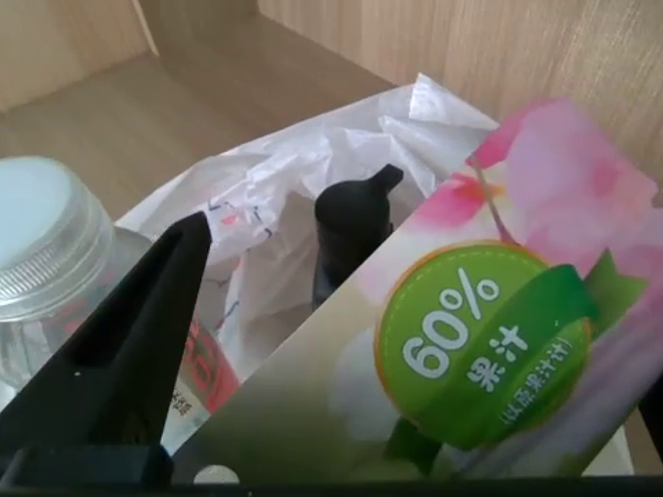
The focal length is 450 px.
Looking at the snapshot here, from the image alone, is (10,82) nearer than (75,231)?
No

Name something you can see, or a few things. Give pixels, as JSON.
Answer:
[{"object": "pouch", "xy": [558, 206]}]

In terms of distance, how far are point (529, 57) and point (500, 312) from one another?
304 millimetres

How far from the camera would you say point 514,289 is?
0.072 meters

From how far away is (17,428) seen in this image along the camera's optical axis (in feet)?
0.214

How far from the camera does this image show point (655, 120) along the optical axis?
10.95 inches

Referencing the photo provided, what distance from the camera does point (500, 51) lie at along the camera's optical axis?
326mm

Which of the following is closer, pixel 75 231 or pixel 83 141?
pixel 75 231

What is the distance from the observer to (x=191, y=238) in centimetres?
10.8

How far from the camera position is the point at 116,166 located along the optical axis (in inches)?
14.81

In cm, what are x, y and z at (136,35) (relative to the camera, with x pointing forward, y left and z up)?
(48.3, 20.9, 22.9)

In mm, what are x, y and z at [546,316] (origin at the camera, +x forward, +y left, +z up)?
(71, -35, -11)

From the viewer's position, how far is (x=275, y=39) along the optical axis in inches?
19.66

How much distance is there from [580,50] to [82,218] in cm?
30.8

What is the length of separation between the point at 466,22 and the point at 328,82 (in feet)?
0.494

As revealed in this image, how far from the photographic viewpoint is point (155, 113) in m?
0.419

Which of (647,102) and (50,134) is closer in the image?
(647,102)
